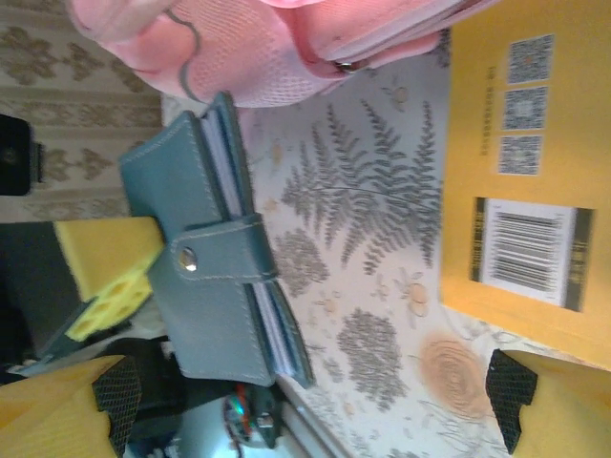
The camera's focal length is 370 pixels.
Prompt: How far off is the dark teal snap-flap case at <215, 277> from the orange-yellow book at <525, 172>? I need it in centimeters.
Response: 11.5

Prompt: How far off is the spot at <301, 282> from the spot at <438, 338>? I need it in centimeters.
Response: 12.3

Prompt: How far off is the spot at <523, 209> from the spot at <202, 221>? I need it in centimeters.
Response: 11.4

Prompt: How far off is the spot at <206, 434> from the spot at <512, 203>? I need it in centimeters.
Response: 53.9

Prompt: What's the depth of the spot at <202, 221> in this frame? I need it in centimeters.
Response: 13.8

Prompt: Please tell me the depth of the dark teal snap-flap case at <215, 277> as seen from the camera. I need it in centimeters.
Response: 13.7

